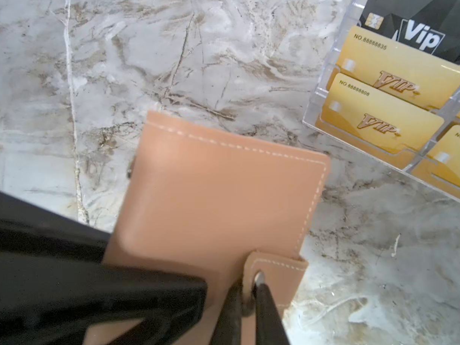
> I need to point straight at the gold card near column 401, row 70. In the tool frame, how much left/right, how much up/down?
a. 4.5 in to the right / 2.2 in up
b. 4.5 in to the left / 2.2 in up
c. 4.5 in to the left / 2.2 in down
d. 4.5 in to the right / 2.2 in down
a
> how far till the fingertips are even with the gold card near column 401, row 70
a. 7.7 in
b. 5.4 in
b
